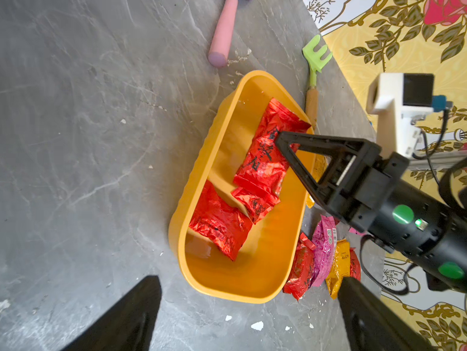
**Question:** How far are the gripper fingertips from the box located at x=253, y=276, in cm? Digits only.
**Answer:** 18.3

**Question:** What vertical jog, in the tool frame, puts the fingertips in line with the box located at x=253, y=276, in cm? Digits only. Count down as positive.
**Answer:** 14.2

